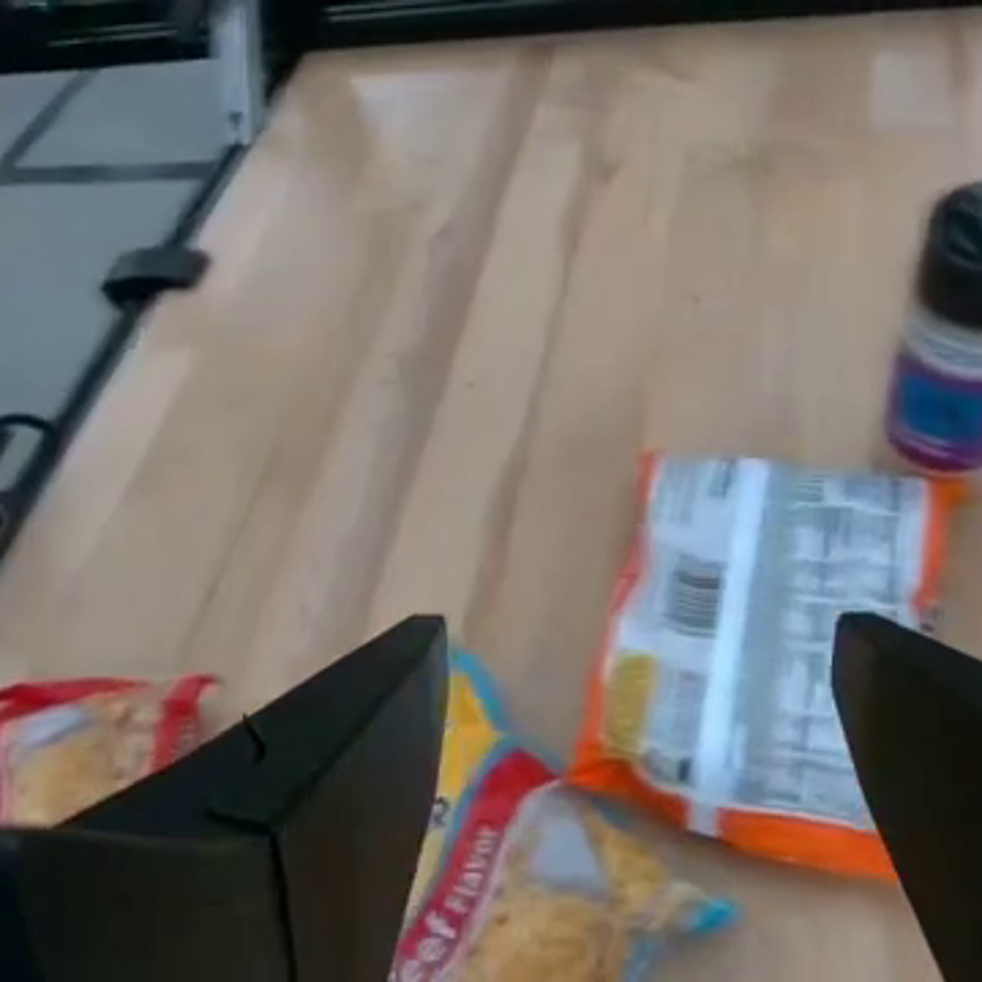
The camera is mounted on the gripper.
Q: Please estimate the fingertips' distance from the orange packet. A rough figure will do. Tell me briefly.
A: About 17 centimetres from the orange packet.
